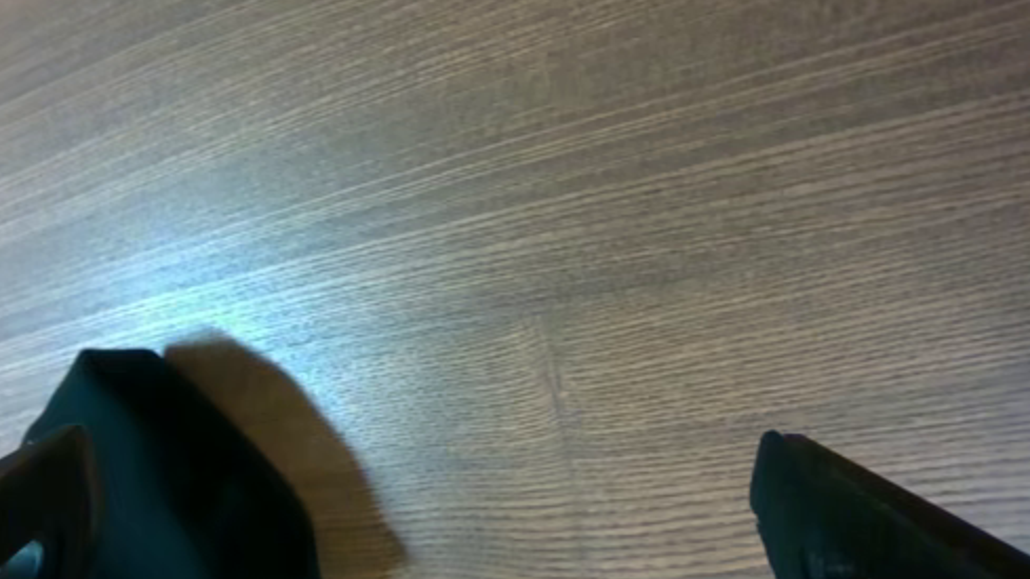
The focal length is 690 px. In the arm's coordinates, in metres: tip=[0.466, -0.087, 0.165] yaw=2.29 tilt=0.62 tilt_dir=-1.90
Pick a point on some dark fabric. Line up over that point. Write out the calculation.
Dark fabric: pixel (205, 527)
Going straight down, the gripper lands at: (596, 350)
Gap right in the image ≈ -0.156 m
Gap up in the image ≈ -0.076 m
Image right, in the arm's axes = (cos(yaw), sin(yaw)) = (cos(2.29), sin(2.29)) = (-0.659, 0.752)
Image up, in the arm's axes = (-sin(yaw), cos(yaw)) = (-0.752, -0.659)
Move = gap right · image right + gap up · image up = -0.156 · (-0.659, 0.752) + (-0.076) · (-0.752, -0.659) = (0.160, -0.067) m
Goal = tip + move = (0.466, -0.087) + (0.160, -0.067) = (0.626, -0.154) m
Distance to move = √(0.160² + (-0.067)²) = 0.173 m
Lined up to begin with (within 0.02 m)? 0.173 ≥ 0.02, so no
